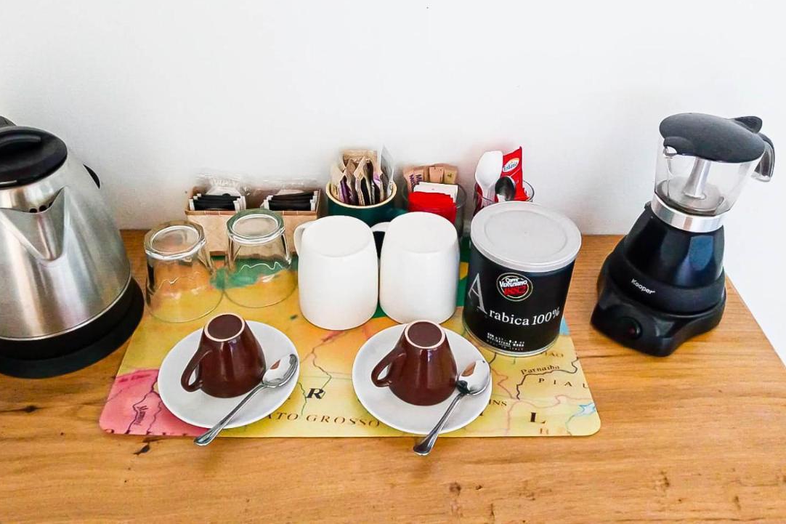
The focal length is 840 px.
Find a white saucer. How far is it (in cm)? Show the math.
Position in the image: (216, 405)
Edges: (160, 397), (300, 360)
Size in pixels = √((300 - 160)² + (397 - 360)²) = 145 px
True size ≈ 12.5 cm
Distance from the camera = focal length · true size / size in pixels = 840 · 12.5 / 145 = 72.4 cm
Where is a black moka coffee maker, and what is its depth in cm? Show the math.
Position in the image: (681, 235)
Edges: (633, 347), (733, 118)
Size in pixels = √((733 - 633)² + (347 - 118)²) = 250 px
True size ≈ 22.8 cm
Distance from the camera = focal length · true size / size in pixels = 840 · 22.8 / 250 = 76.6 cm
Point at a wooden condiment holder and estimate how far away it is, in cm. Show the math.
Position in the image: (253, 197)
Edges: (191, 222), (322, 207)
Size in pixels = √((322 - 191)² + (222 - 207)²) = 132 px
True size ≈ 13.5 cm
Distance from the camera = focal length · true size / size in pixels = 840 · 13.5 / 132 = 85.9 cm
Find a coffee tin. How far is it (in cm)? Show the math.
Position in the image: (518, 276)
Edges: (507, 353), (530, 203)
Size in pixels = √((530 - 507)² + (353 - 203)²) = 152 px
True size ≈ 13.6 cm
Distance from the camera = focal length · true size / size in pixels = 840 · 13.6 / 152 = 75.2 cm
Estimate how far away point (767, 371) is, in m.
0.77
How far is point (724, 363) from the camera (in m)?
0.78
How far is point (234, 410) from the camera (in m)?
0.70
